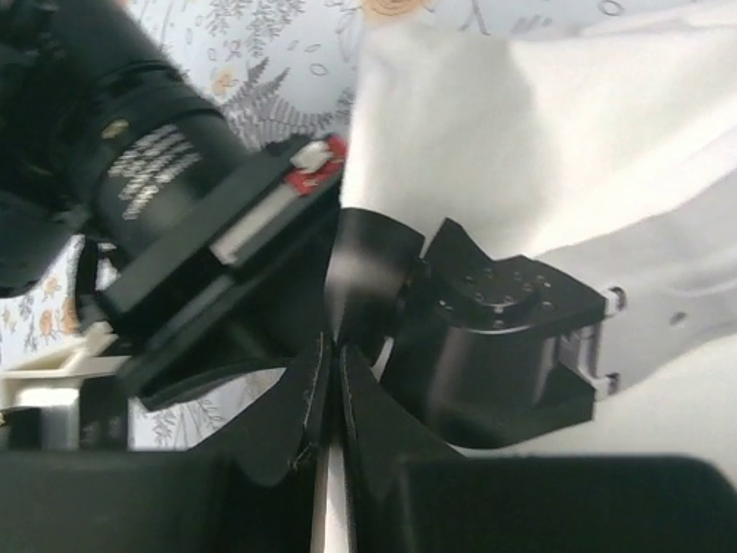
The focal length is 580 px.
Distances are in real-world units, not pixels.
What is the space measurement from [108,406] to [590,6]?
0.22 meters

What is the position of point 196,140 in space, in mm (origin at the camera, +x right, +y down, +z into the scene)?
(-55, -43, 180)

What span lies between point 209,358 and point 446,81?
11.2 centimetres

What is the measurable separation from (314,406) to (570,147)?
133 mm

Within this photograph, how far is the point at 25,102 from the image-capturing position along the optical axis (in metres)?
0.18

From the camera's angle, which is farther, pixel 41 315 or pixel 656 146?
pixel 41 315

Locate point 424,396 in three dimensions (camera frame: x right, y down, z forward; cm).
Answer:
(1.5, 3.3, 15.7)

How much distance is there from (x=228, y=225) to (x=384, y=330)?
0.05m

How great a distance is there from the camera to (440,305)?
161 millimetres

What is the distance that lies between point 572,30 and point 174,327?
168 mm

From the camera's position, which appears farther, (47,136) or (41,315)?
(41,315)

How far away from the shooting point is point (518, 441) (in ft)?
0.54

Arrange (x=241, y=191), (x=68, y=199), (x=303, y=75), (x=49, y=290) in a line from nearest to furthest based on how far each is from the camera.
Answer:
(x=241, y=191)
(x=68, y=199)
(x=303, y=75)
(x=49, y=290)

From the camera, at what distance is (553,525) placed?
0.103ft

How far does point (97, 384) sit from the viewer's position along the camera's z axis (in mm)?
198

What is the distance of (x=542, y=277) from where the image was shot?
168 mm

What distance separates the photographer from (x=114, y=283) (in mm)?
162

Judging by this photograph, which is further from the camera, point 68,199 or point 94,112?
point 68,199

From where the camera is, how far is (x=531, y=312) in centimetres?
16.1

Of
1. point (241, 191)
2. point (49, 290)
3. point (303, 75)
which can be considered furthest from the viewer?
point (49, 290)

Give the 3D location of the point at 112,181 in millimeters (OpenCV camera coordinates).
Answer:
(-80, -30, 176)

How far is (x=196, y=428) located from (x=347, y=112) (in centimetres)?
17.5

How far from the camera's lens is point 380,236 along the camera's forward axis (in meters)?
0.15
